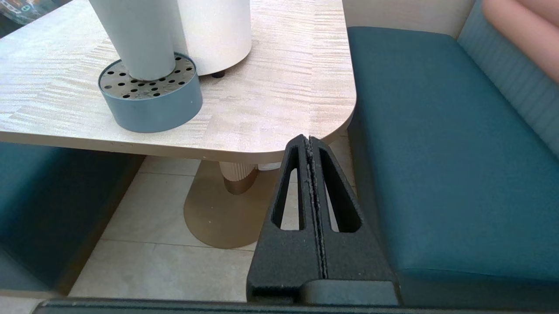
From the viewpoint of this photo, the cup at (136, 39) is 0.312 metres away.
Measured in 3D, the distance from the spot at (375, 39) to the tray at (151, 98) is 1.092 metres.
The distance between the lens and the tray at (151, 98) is 0.319 metres.
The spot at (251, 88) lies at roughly 0.408 metres from the camera.
